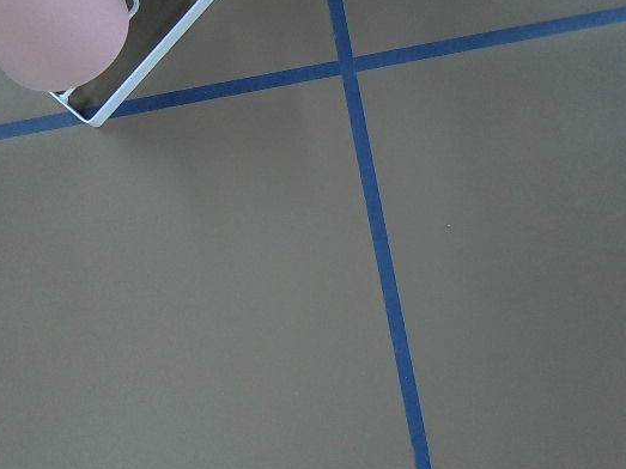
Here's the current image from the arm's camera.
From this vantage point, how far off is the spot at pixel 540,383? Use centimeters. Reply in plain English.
35.9 cm.
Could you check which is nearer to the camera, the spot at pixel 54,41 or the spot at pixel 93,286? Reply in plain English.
The spot at pixel 54,41 is in front.
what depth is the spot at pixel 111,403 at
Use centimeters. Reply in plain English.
Around 36.3 cm.
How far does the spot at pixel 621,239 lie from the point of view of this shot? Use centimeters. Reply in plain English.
36.0 cm from the camera.
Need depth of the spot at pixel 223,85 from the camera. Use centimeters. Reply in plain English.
About 36.6 cm from the camera.
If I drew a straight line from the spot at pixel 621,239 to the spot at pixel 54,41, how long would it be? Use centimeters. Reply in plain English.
That's roughly 35.2 cm.
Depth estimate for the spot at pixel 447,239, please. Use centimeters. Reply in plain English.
36.2 cm.
